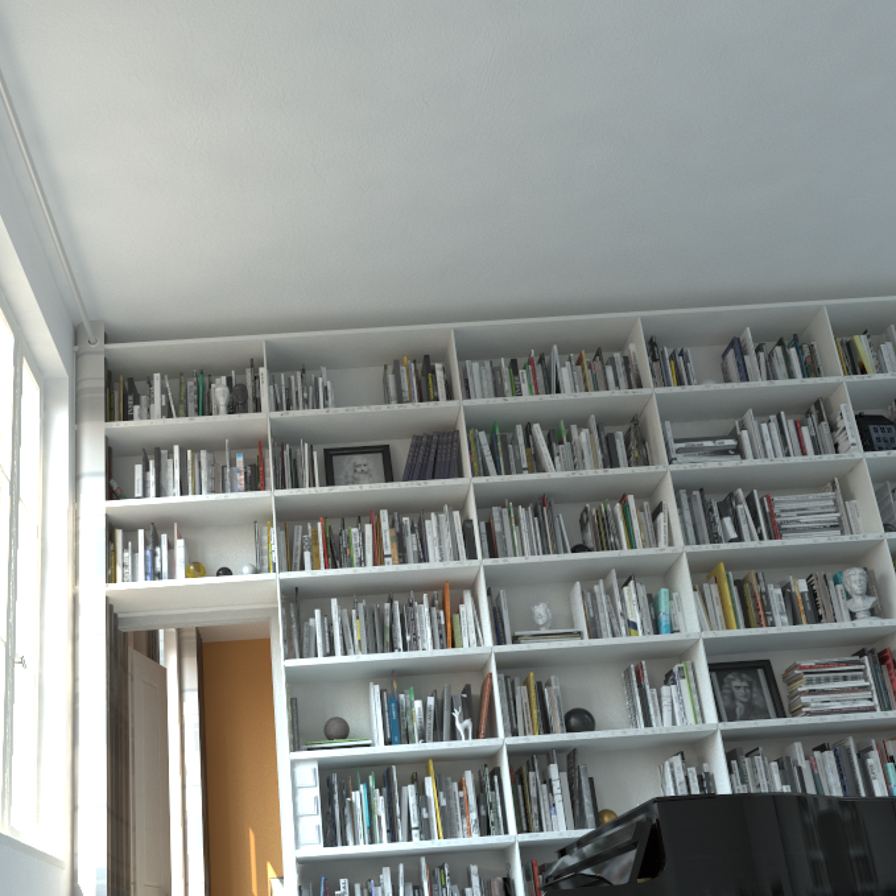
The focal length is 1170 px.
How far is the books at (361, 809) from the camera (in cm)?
465.1
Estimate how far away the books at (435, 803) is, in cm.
465.6
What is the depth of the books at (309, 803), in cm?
461.6
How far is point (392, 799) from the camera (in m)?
4.63
